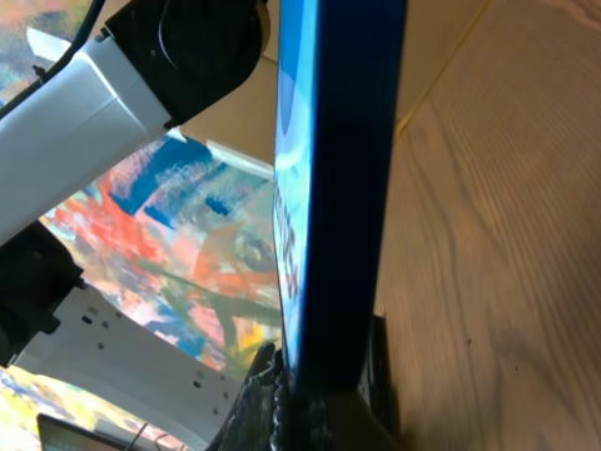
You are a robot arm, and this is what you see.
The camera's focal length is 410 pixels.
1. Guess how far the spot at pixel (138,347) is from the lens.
321 mm.
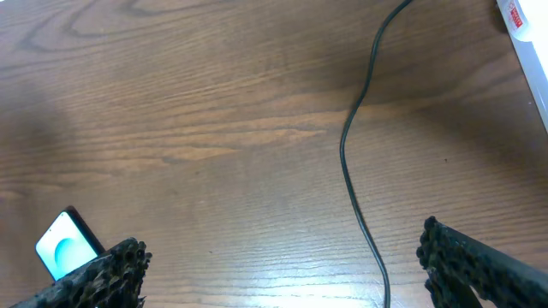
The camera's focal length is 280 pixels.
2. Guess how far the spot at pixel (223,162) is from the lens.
337 mm.
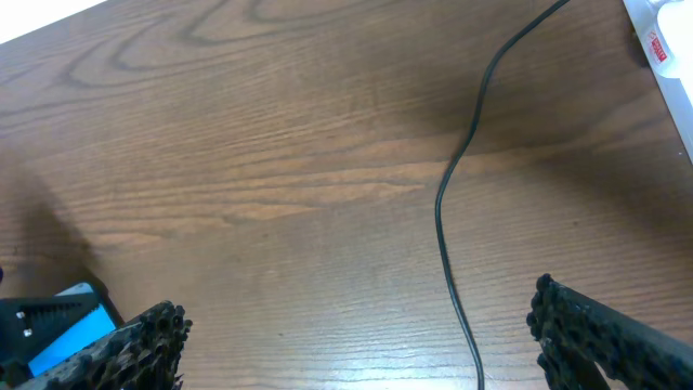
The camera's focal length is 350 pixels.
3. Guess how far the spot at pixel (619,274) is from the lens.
267 mm.
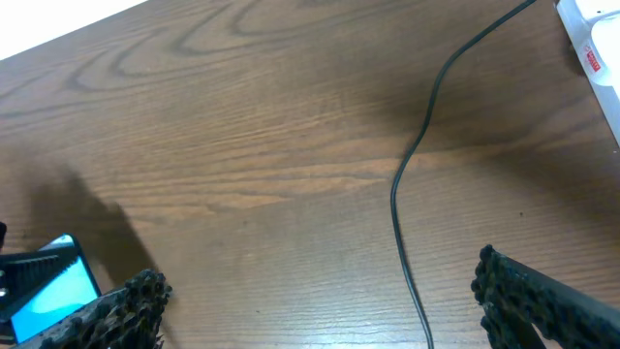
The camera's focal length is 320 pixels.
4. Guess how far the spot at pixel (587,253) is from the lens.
262 mm.
